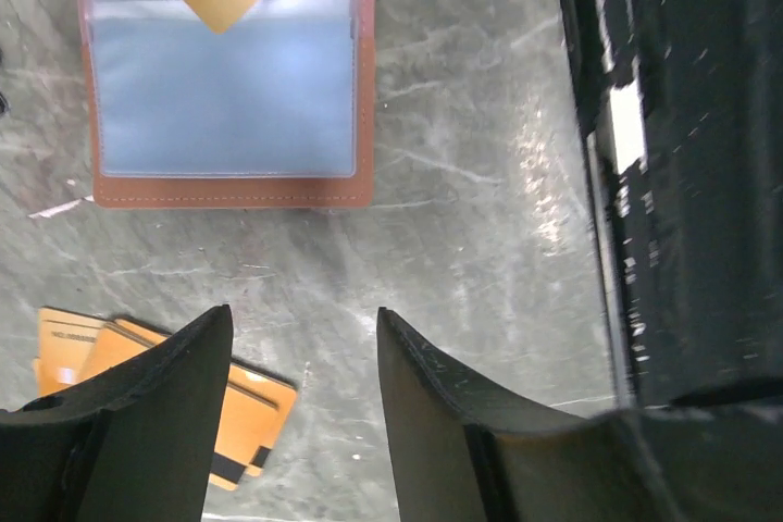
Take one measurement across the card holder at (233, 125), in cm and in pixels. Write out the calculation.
True span ≈ 10.8 cm
Edges: (90, 103), (373, 103)
Span in pixels = 373 - 90 = 283 px
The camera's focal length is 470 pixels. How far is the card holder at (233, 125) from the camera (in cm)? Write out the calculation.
Depth = focal length * true span / span in pixels = 470 * 10.8 / 283 = 17.9 cm
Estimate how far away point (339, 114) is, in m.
0.174
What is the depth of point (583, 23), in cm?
15.8
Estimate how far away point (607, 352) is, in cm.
19.5
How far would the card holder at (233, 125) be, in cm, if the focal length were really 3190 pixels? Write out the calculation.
Depth = focal length * true span / span in pixels = 3190 * 10.8 / 283 = 121.7 cm
